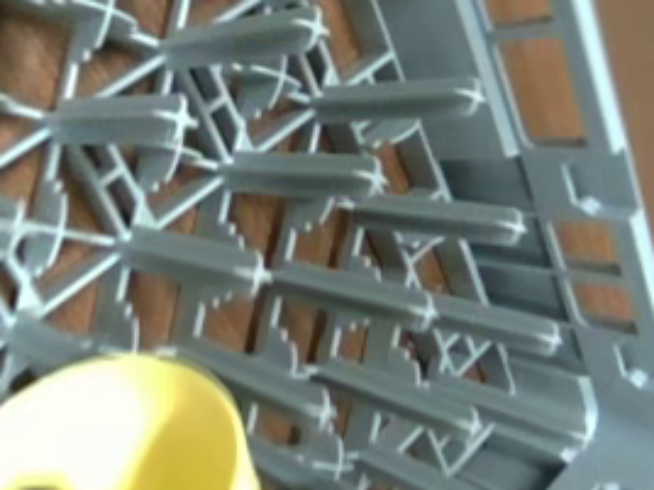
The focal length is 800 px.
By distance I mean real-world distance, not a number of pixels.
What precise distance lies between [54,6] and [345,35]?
145 millimetres

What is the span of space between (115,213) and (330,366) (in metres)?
0.12

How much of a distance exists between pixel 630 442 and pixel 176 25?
0.944 ft

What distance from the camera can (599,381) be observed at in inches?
16.09

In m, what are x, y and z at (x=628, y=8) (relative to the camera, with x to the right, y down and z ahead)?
(0.151, -0.122, 0.441)

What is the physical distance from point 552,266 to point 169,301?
18.0 centimetres

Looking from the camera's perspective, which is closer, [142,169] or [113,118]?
[113,118]

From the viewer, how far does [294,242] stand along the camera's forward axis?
339 mm

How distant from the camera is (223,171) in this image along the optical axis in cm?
30.3

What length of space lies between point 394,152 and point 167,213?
0.432 ft

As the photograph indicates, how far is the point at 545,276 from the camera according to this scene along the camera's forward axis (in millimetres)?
394

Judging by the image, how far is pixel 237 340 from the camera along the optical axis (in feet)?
1.11

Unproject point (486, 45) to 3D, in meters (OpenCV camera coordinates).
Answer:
(0.061, -0.079, 0.328)

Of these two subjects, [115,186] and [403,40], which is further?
[403,40]

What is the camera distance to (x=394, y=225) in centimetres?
34.5

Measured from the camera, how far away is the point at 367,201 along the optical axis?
0.35m

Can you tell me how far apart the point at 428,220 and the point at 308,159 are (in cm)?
7.4

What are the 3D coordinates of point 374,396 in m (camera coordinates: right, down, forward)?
(0.018, 0.061, 0.331)

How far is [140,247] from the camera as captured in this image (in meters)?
0.27

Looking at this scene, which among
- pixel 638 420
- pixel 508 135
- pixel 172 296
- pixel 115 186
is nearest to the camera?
pixel 115 186

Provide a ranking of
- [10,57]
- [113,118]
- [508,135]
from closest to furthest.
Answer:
1. [113,118]
2. [10,57]
3. [508,135]

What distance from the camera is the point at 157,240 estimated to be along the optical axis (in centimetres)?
26.9

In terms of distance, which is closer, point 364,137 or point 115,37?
point 115,37
